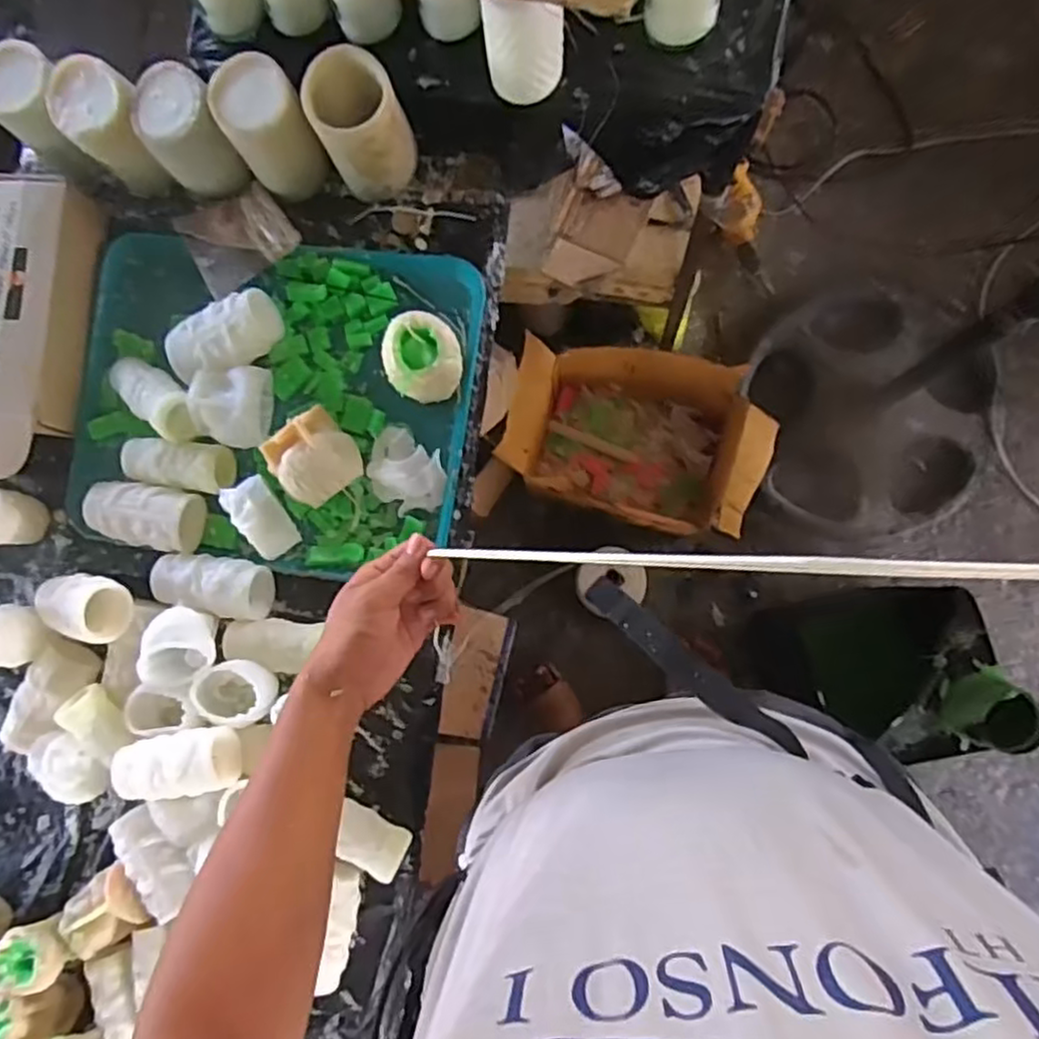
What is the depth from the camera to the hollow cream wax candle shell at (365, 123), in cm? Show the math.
Edges: (321, 51), (402, 192)
True span across the view ≈ 16.1 cm
Span in pixels = √((402 - 321)² + (192 - 51)²) = 163 px
Focal length ≈ 710 px
Distance from the camera = focal length × true span / span in pixels = 710 × 16.1 / 163 = 70.1 cm
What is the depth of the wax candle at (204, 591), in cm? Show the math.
Edges: (149, 577), (275, 595)
True span across the view ≈ 13.4 cm
Span in pixels = √((275 - 149)² + (595 - 577)²) = 127 px
Distance from the camera = focal length × true span / span in pixels = 710 × 13.4 / 127 = 74.9 cm
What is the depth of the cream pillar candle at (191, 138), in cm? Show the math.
Edges: (151, 65), (218, 198)
True span across the view ≈ 15.3 cm
Span in pixels = √((218 - 151)² + (198 - 65)²) = 149 px
Distance from the camera = focal length × true span / span in pixels = 710 × 15.3 / 149 = 72.9 cm
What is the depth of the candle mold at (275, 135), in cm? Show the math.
Edges: (225, 61), (315, 194)
True span across the view ≈ 16.2 cm
Span in pixels = √((315 - 225)² + (194 - 61)²) = 161 px
Distance from the camera = focal length × true span / span in pixels = 710 × 16.2 / 161 = 71.4 cm
